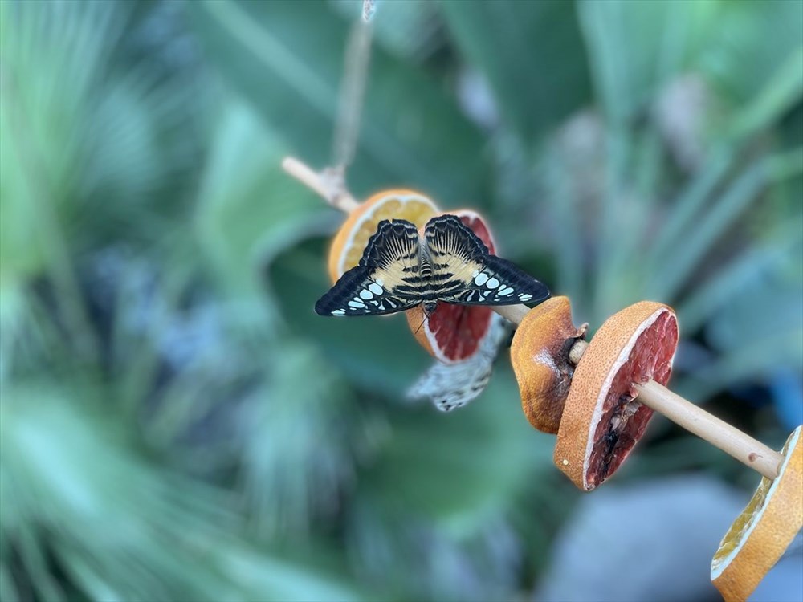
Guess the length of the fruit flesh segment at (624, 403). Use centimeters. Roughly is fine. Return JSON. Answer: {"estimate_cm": 6}
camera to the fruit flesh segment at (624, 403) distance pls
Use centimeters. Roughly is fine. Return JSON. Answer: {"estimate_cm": 34}
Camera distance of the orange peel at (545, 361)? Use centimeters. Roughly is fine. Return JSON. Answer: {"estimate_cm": 34}
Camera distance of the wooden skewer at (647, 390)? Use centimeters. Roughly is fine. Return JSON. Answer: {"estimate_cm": 34}
